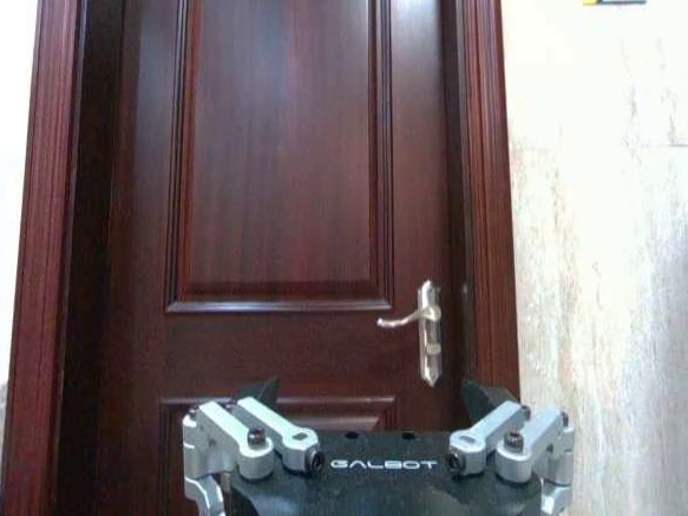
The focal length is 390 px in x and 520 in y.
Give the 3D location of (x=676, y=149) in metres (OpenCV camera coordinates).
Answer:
(0.561, -0.137, 0.635)

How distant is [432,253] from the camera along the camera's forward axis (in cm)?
72.0

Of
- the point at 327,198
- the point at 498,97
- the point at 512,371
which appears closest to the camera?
the point at 512,371

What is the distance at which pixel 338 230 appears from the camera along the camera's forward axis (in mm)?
729

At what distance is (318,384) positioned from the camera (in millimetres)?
688

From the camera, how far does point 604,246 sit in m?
0.621

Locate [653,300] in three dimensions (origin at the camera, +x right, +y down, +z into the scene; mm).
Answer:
(499, 51, 607)

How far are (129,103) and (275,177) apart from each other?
12.12 inches

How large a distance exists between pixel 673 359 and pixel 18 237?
3.524ft

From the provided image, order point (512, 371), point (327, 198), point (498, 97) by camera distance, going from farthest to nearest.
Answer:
point (327, 198)
point (498, 97)
point (512, 371)

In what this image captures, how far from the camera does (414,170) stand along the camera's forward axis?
2.430ft

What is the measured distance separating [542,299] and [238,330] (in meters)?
0.521

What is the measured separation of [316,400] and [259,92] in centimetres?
46.0

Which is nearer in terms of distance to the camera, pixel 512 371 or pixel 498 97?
pixel 512 371

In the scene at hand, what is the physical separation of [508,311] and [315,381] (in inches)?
13.31

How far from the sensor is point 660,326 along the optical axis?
1.977 feet

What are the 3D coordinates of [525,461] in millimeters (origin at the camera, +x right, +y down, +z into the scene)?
(55, 46, 115)

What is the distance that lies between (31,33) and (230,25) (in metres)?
0.343

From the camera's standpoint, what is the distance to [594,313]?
0.609 metres

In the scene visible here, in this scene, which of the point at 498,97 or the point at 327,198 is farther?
the point at 327,198

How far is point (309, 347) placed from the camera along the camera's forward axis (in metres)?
0.696

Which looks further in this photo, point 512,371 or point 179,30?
point 179,30

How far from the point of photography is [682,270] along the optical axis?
0.611 metres
